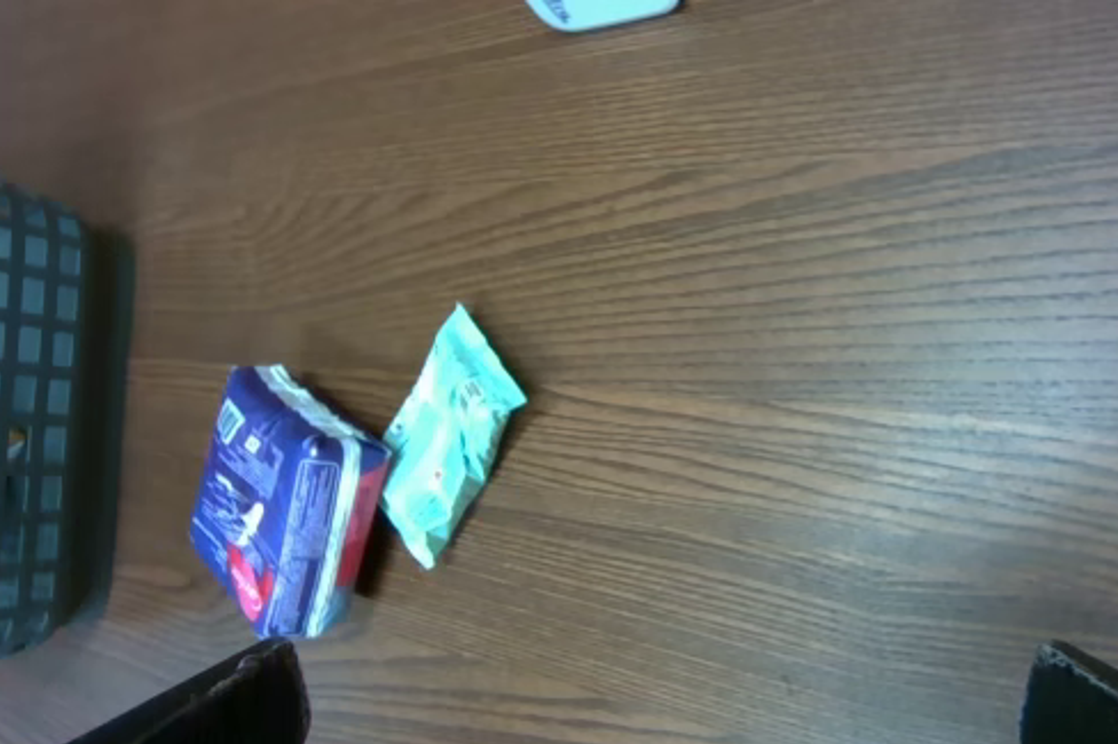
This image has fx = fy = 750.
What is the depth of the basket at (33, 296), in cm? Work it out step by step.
Physical size ≈ 33.3 cm
Edge pixels: (32, 195), (32, 642)
Size in pixels = 642 − 195 = 447 px
Distance = focal length × physical size ÷ size in pixels = 750 × 33.3 ÷ 447 = 55.9 cm
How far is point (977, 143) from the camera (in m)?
0.332
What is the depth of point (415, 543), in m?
0.434
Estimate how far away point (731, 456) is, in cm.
37.2
